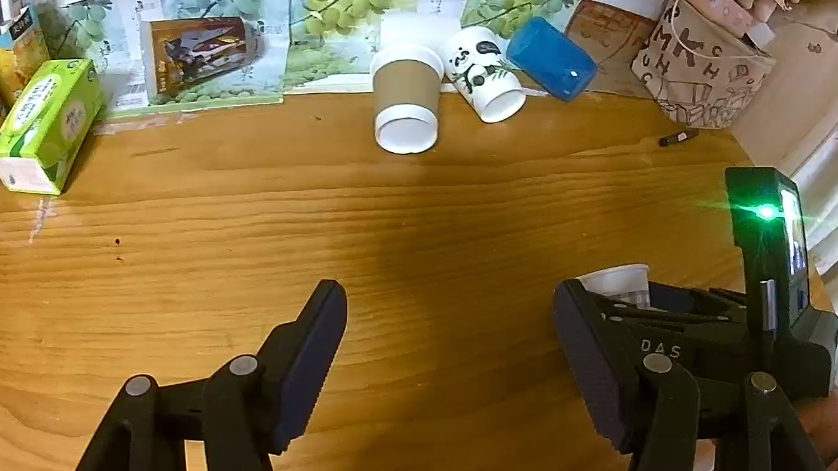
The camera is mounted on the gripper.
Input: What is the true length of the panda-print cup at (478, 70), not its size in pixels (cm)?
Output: Maybe 10.2 centimeters.
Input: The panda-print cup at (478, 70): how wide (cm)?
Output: Looks like 5.6 centimeters.
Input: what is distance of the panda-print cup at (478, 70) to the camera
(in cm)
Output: Around 36.9 centimeters.
